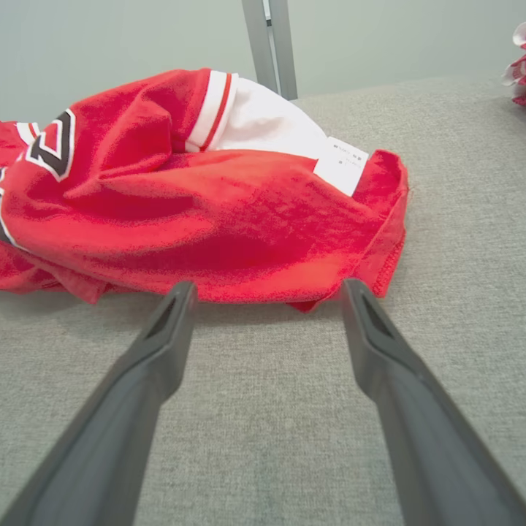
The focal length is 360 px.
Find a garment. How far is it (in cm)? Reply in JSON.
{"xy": [162, 191], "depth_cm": 17.6}
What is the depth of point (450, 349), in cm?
17.3
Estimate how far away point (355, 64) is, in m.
0.680
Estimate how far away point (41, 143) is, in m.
0.188
